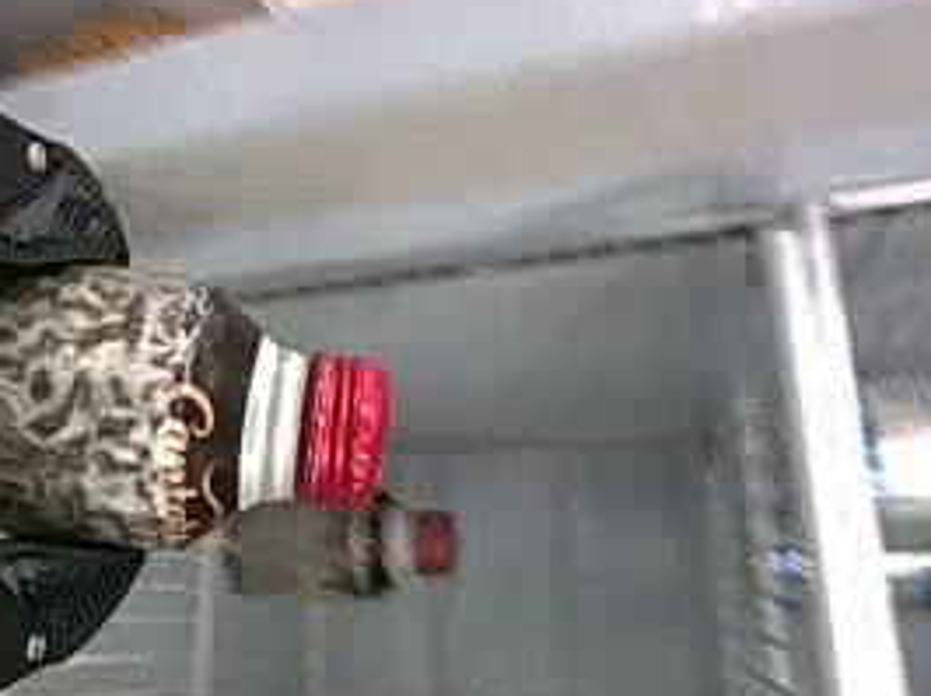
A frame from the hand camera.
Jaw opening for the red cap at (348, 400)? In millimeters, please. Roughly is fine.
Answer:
17 millimetres
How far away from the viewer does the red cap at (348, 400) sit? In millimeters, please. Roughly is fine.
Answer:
152 millimetres
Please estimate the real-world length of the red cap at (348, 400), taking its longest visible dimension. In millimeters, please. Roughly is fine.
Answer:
32 millimetres
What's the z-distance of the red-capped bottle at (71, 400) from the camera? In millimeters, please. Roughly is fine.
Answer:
137 millimetres
